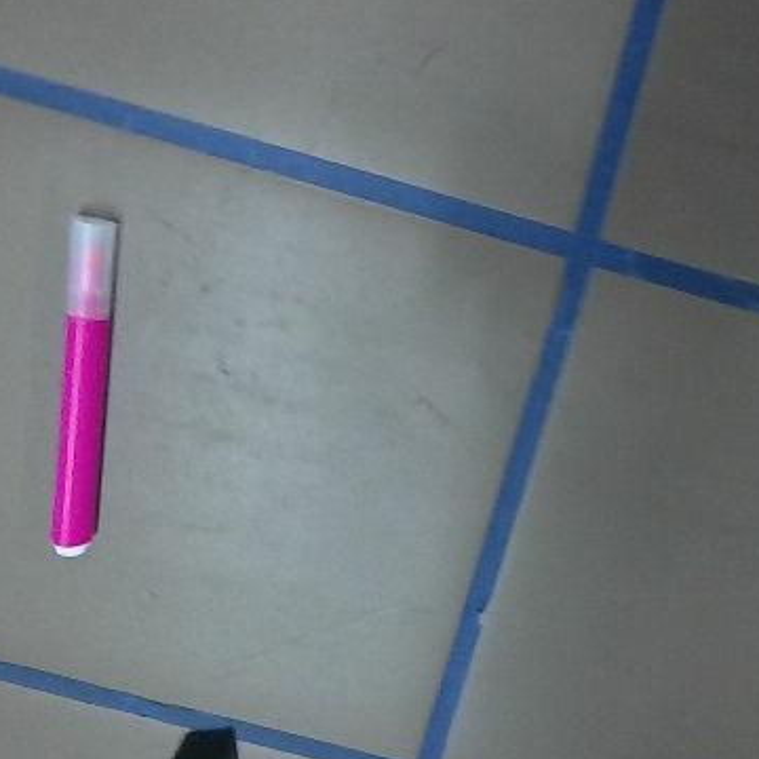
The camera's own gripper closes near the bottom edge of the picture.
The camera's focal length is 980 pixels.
In my own camera frame, to point at the pen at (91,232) I have to go up.
To line up with the pen, the gripper must shift left.
Seen from the camera, the pen lies at a depth of 36.2 cm.
